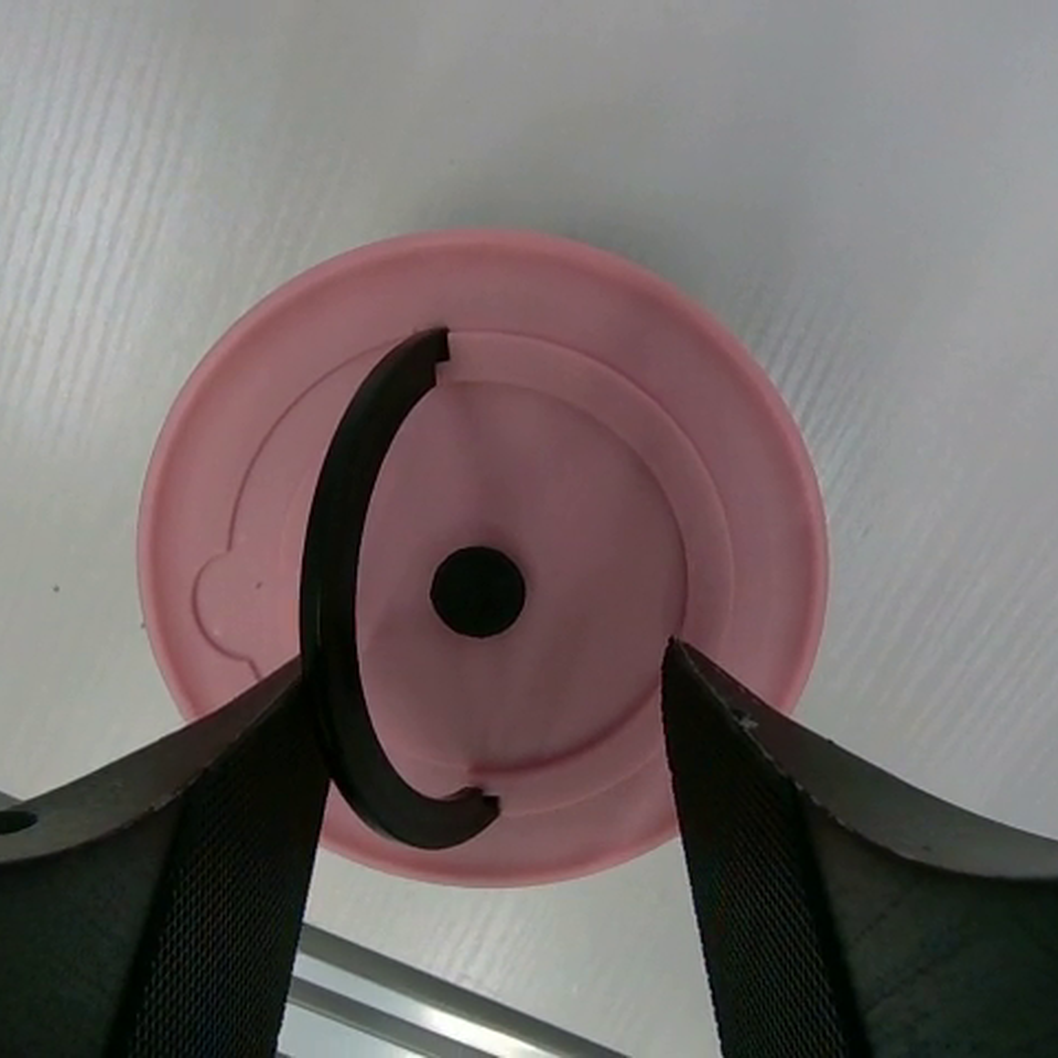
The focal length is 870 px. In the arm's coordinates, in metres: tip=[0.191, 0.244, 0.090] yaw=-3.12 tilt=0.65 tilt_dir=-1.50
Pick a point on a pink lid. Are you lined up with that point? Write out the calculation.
Pink lid: at (598, 439)
Spot straight below the gripper: (499, 631)
Error right in the image ≈ 0.018 m
Error up in the image ≈ 0.036 m
Image right, in the arm's axes = (cos(yaw), sin(yaw)) = (cos(-3.12), sin(-3.12)) = (-1.000, -0.022)
Image up, in the arm's axes = (-sin(yaw), cos(yaw)) = (0.022, -1.000)
Move = error right × image right + error up × image up = 0.018 × (-1.000, -0.022) + 0.036 × (0.022, -1.000) = (-0.017, -0.036) m
Goal = tip + move = (0.191, 0.244) + (-0.017, -0.036) = (0.174, 0.208) m
Length of the move = √((-0.017)² + (-0.036)²) = 0.040 m
Lined up (within 0.02 m)? 0.040 ≥ 0.02, so no
